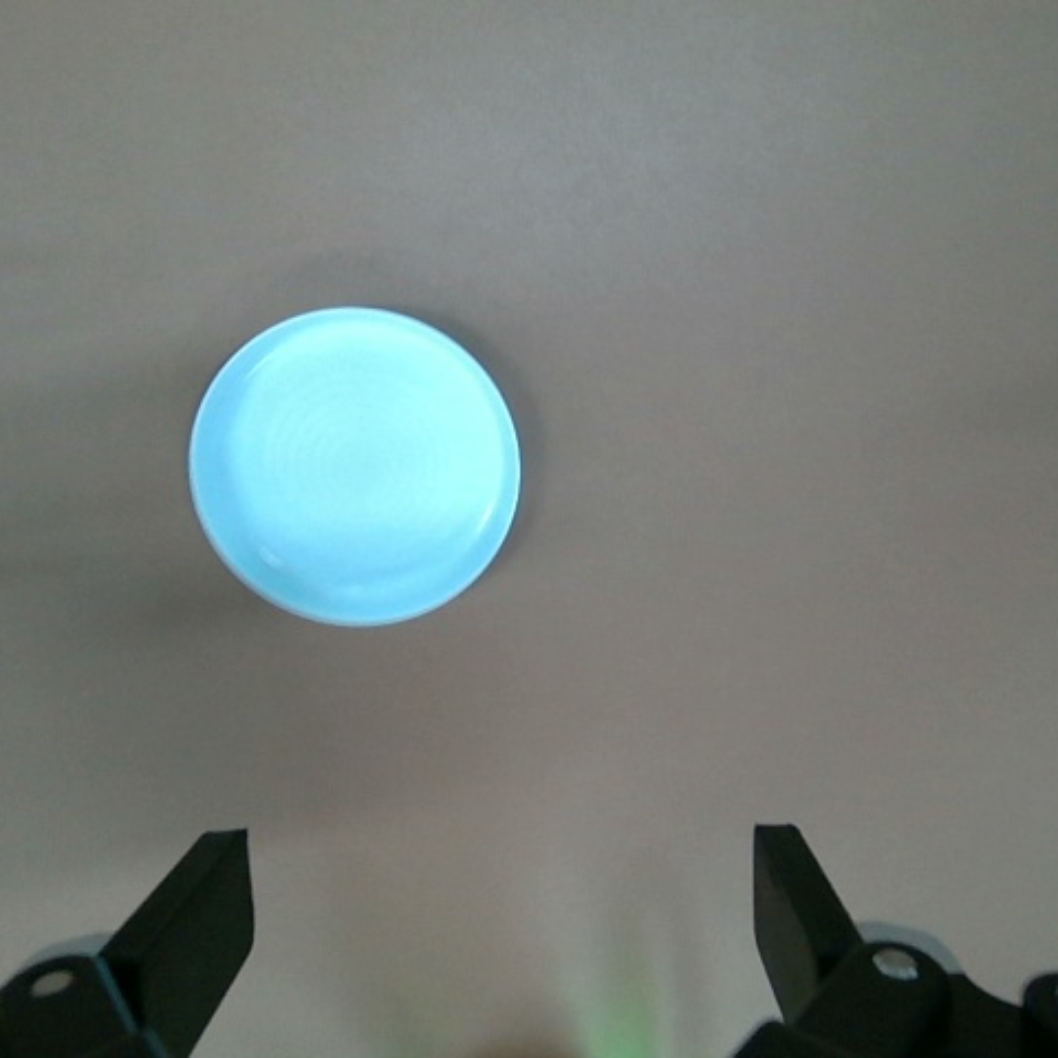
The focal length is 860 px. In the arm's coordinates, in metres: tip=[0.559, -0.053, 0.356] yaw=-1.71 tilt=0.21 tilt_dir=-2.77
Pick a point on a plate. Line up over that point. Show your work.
Plate: pixel (355, 446)
Going straight down, the gripper lands at: (469, 453)
Offset right in the picture ≈ -0.066 m
Offset up in the picture ≈ 0.007 m
Picture right, in the arm's axes = (cos(yaw), sin(yaw)) = (cos(-1.71), sin(-1.71)) = (-0.139, -0.990)
Picture up, in the arm's axes = (-sin(yaw), cos(yaw)) = (0.990, -0.139)
Move = offset right × picture right + offset up × picture up = -0.066 × (-0.139, -0.990) + 0.007 × (0.990, -0.139) = (0.016, 0.064) m
Target = tip + move = (0.559, -0.053) + (0.016, 0.064) = (0.575, 0.011) m
Length of the move = √(0.016² + 0.064²) = 0.066 m
Lined up already (within 0.02 m)? 0.066 ≥ 0.02, so no
